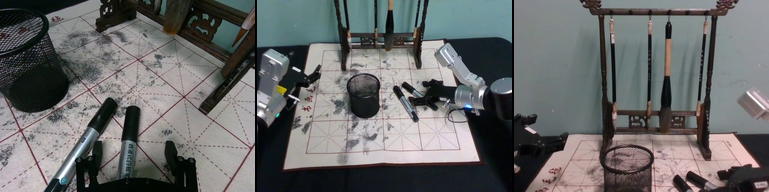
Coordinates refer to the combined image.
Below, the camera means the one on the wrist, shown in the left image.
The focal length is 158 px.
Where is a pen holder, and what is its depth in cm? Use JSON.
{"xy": [28, 60], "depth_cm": 15.4}
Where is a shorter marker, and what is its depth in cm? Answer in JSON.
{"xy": [129, 138], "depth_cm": 17.4}
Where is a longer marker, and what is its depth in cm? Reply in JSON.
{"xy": [85, 140], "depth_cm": 17.5}
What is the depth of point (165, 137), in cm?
19.3
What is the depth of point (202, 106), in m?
0.211
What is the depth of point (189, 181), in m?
0.117
